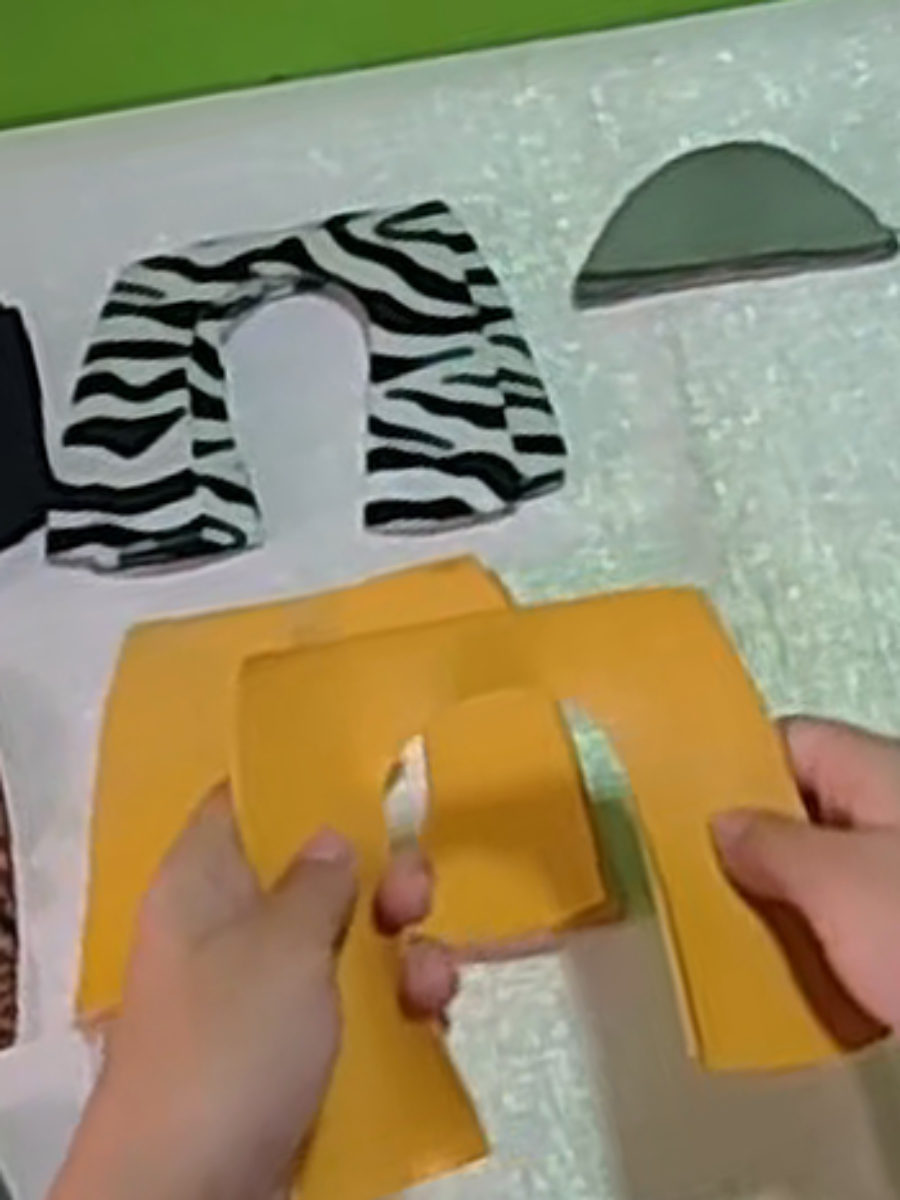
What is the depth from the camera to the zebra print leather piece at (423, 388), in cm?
70.5
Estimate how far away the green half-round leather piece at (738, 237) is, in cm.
74.2
